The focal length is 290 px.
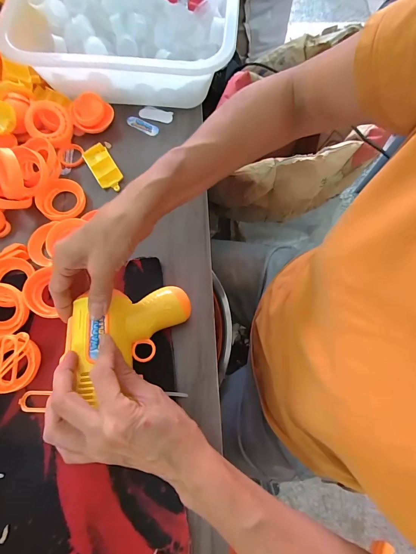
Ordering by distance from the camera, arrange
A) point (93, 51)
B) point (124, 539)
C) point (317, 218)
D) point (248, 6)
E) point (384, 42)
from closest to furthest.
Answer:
point (384, 42)
point (124, 539)
point (93, 51)
point (317, 218)
point (248, 6)

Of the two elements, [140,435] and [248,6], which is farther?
[248,6]

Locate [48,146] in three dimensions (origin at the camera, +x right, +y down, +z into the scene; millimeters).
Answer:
(-207, -170, 376)

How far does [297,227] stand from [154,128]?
1.565 feet

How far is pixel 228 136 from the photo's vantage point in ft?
0.852

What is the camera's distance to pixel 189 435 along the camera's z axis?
0.763 feet

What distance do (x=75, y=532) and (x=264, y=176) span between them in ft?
1.658

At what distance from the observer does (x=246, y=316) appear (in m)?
0.540

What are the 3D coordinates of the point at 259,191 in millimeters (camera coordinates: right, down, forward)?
(91, -151, 509)

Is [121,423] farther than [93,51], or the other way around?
[93,51]

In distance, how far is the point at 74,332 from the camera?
10.78 inches

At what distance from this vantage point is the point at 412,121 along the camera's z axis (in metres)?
0.209

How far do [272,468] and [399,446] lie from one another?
1.020ft

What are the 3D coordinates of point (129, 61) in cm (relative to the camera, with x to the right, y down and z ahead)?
(-9.2, -25.5, 34.0)

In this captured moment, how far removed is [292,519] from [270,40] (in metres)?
1.432

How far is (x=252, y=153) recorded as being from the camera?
0.959 ft

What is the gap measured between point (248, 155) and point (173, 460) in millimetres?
282

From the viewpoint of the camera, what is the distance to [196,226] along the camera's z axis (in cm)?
38.9

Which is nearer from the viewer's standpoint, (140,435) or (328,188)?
(140,435)

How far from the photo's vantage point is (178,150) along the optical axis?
25.1cm

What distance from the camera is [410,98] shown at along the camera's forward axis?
0.200 meters

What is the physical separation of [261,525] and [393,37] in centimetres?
35.8

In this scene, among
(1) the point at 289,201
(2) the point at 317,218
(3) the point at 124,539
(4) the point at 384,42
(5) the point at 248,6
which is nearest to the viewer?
(4) the point at 384,42
